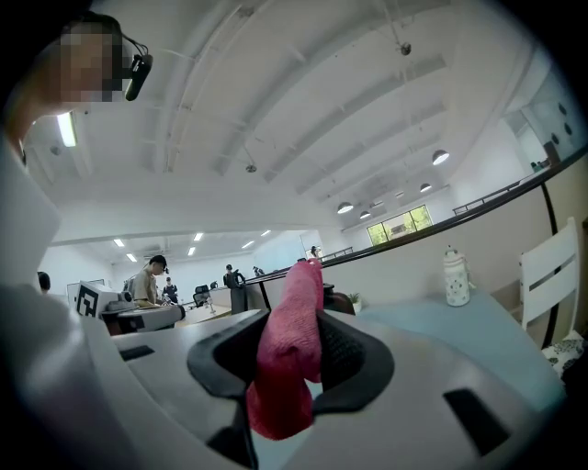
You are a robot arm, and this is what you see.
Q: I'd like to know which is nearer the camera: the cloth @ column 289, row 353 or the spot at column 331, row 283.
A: the cloth @ column 289, row 353
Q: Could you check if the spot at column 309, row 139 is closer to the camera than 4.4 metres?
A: yes
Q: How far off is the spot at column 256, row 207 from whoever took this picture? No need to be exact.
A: 3.5 metres
